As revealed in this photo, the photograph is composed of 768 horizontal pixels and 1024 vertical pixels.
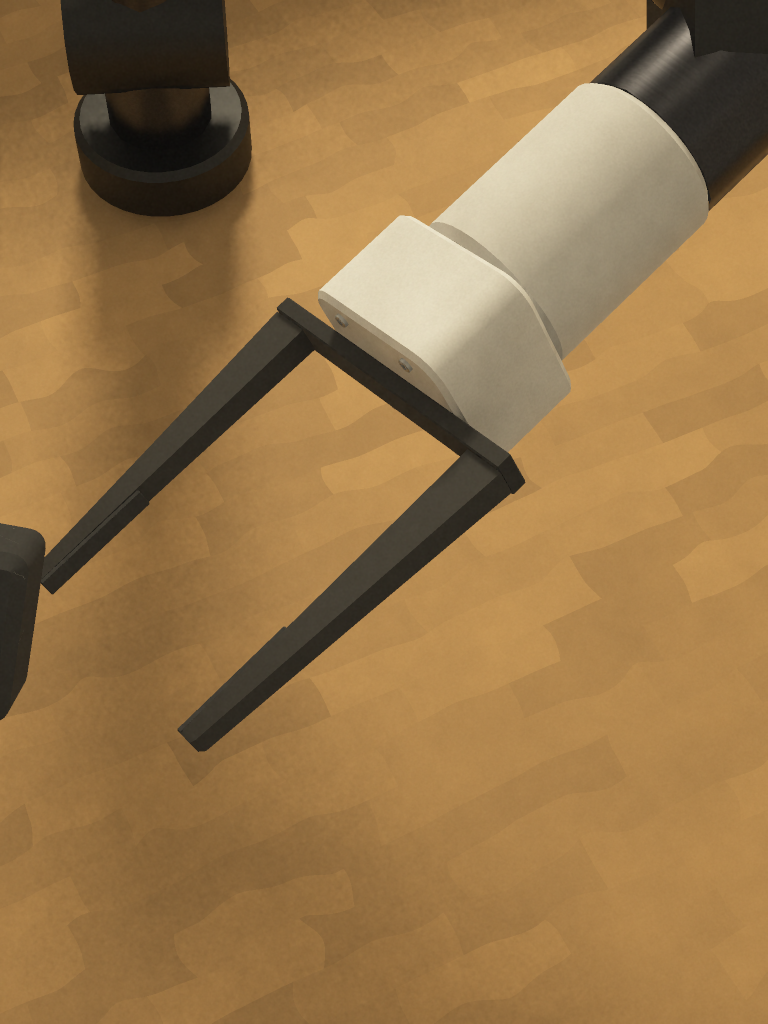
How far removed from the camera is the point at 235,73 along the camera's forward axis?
105.8 cm

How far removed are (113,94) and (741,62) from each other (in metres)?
0.47

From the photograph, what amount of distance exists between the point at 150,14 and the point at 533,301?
0.43 metres

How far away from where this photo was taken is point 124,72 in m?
0.92

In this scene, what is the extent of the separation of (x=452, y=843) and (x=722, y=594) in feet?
0.61

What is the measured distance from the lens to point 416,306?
54.3cm

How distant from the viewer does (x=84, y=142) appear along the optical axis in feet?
3.21

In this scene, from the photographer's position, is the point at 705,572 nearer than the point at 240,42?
Yes

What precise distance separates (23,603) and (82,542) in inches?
3.37

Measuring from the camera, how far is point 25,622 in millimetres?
503

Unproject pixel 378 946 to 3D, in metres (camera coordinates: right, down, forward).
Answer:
(-0.002, 0.188, 0.765)

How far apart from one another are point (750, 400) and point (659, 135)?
0.39 m

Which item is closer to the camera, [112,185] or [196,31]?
[196,31]

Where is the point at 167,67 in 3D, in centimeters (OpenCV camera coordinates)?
(-11.2, -23.0, 91.4)

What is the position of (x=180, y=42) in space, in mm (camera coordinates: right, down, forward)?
(-104, -241, 904)

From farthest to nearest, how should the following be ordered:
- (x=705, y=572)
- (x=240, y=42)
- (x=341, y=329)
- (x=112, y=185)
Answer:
(x=240, y=42)
(x=112, y=185)
(x=705, y=572)
(x=341, y=329)

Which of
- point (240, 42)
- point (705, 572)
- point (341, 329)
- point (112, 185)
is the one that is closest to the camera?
point (341, 329)

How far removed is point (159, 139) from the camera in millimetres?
968

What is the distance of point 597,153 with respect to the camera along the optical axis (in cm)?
55.2

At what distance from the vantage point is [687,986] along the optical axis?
2.479ft

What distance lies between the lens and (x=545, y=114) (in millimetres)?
1040

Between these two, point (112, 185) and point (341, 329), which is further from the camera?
point (112, 185)

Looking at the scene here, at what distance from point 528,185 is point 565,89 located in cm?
52.5
